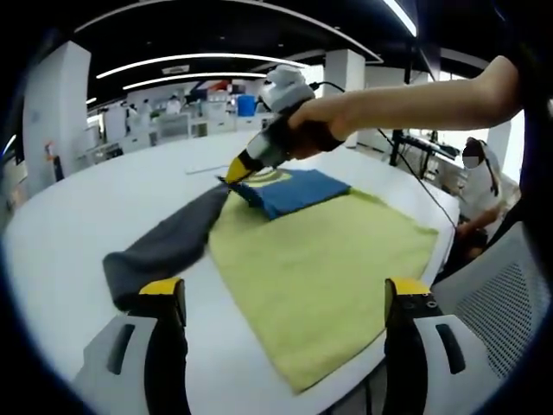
**Which object, the garment near (294, 191) or the yellow template near (328, 268), has more distance to the camera?**
the garment

**how far away is the spot at pixel (304, 359) from the camera in this shot
Say it as you would aloud.**
twelve centimetres

**Please determine how far apart the yellow template near (328, 268) and the garment near (294, 191) are. Say it as you would aloud.**
twenty centimetres

**Does the gap between the lens and the spot at pixel (139, 201) exceed 20 centimetres? Reply YES or NO.**
YES

**How far is the spot at pixel (373, 92) from me, looking through this camera? Say it as you would aloud.**
eighteen centimetres

**what's the real distance the spot at pixel (373, 92) to the spot at pixel (139, 201)
Say it as you would aloud.**
fifty centimetres

**Tell me how far into the scene the spot at pixel (136, 128) sits, measured from the camera. Say it as you would aloud.**
one hundred fifty-nine centimetres

**Which is closer to where the photo was taken from, the spot at pixel (395, 156) or the spot at pixel (187, 220)?**
the spot at pixel (187, 220)

